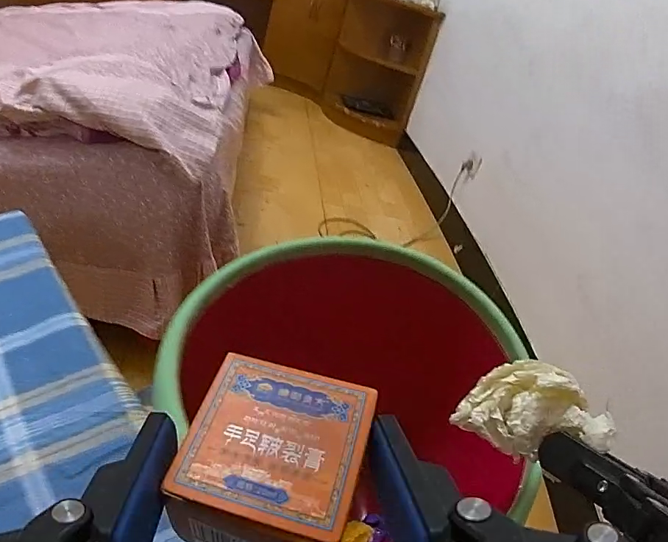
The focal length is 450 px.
[request] Depth reading at point (601, 7)? Answer in a sentence.
[reply] In camera coordinates, point (601, 7) has a depth of 93.7cm.
[request] Point (40, 101) or point (165, 13): which one is nearer the camera? Answer in a sentence.
[reply] Between point (165, 13) and point (40, 101), the nearer to the camera turns out to be point (40, 101).
[request] distance camera point (14, 58)
Answer in a sentence.
[reply] The camera sees point (14, 58) at a depth of 81.4cm.
[request] Could you estimate how far point (50, 222) is from the camera? Answer in a sentence.
[reply] Point (50, 222) appears at a camera distance of 64.9cm.
[request] Find which of point (414, 407) and point (238, 419) lies farther from the camera. Answer in a sentence.
[reply] Between point (414, 407) and point (238, 419), the one lying at greater depth is point (414, 407).
[request] Estimate how far point (414, 407) lies from point (40, 101) in the physical scene. Answer in a sentence.
[reply] The 3D distance between point (40, 101) and point (414, 407) comes to 70.0cm.
